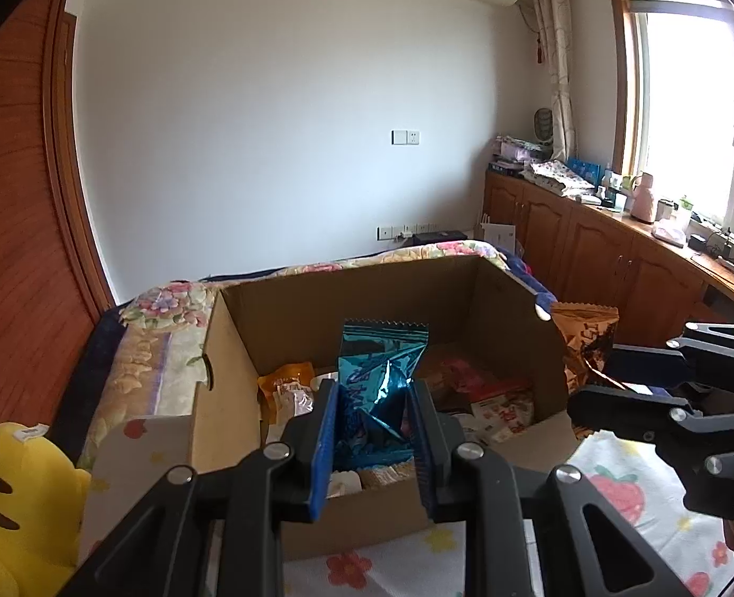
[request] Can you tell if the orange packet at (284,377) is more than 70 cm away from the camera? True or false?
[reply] False
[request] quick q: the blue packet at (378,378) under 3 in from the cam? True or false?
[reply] False
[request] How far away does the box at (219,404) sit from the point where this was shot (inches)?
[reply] 8.5 in
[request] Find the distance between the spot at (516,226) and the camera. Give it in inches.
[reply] 71.0 in
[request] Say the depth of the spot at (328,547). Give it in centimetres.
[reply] 17.8 cm
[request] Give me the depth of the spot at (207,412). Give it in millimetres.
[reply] 188 mm
